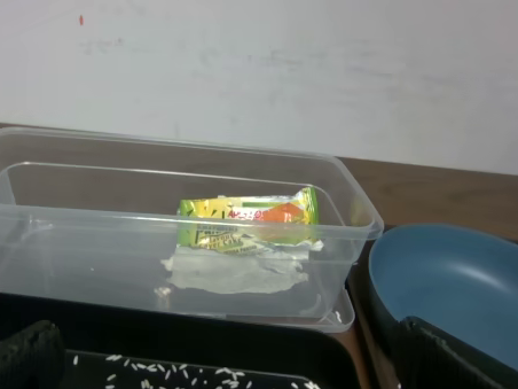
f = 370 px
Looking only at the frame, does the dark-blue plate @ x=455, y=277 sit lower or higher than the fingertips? Higher.
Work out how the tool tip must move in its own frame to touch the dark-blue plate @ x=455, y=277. Right 22.9 cm / down 15.2 cm / forward 22.9 cm.
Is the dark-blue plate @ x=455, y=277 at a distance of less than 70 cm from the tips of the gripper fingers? Yep.
